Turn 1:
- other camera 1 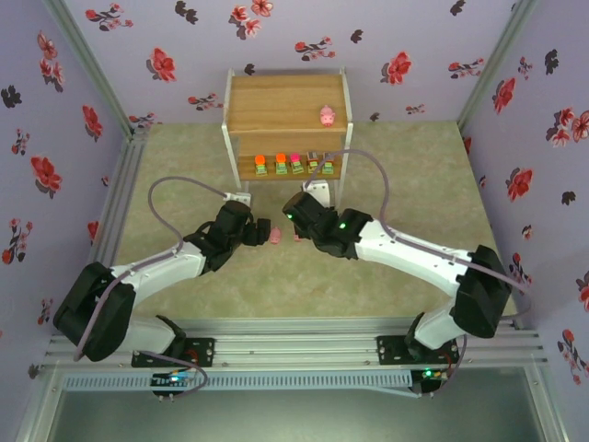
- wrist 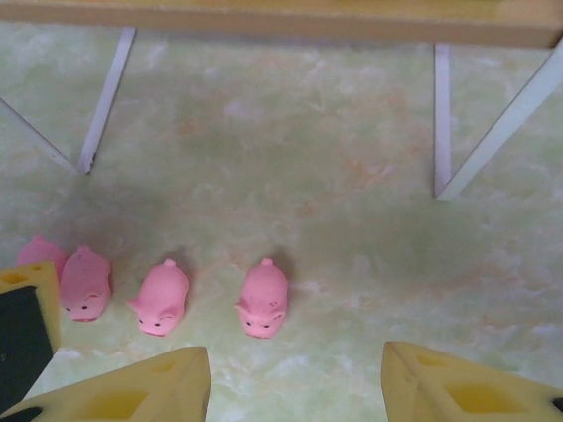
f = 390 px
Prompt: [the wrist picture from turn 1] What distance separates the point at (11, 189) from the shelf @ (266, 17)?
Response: 27.4 cm

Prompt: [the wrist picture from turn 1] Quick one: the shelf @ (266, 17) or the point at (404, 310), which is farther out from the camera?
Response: the point at (404, 310)

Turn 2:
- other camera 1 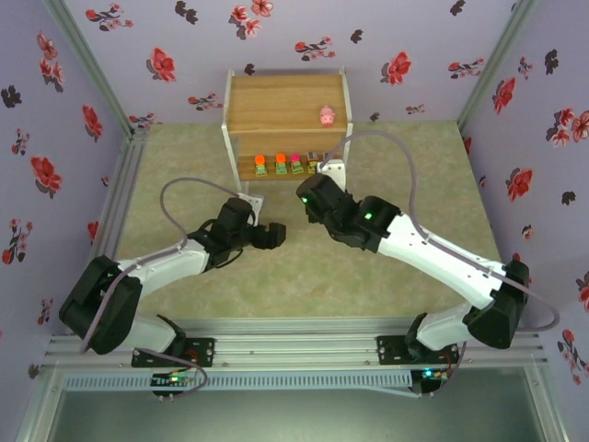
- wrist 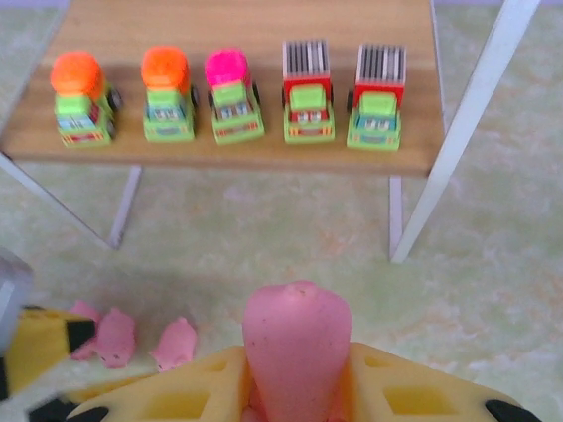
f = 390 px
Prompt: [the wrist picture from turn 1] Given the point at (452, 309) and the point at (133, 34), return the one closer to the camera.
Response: the point at (452, 309)

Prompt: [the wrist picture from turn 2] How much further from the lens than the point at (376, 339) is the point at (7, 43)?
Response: 22.4 cm

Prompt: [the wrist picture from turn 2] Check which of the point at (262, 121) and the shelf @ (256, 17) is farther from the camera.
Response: the shelf @ (256, 17)

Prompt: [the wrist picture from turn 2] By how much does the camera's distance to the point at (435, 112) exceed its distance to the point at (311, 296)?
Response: 15.3 cm

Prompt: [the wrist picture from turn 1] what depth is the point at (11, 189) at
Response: 31.3 cm

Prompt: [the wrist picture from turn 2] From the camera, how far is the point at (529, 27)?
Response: 47.9 cm

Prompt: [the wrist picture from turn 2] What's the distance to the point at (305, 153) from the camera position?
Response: 23.1 cm

